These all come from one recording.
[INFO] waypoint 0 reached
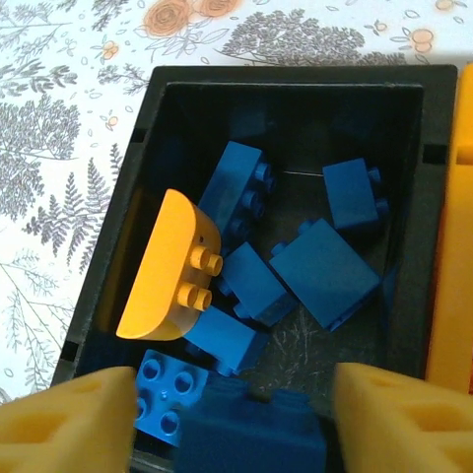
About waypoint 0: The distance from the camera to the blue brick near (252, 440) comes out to 3.3 inches.
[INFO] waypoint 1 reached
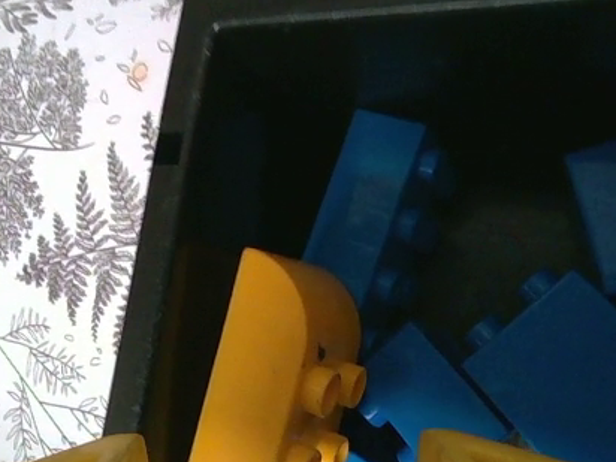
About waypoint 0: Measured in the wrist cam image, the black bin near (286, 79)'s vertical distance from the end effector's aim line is 2.5 inches up.
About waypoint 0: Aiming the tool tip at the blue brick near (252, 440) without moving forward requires 0.1 inches right and 0.2 inches down.
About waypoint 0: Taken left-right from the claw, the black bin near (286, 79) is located 0.8 inches right.
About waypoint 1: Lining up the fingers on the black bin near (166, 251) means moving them 0.9 inches left and 0.8 inches up.
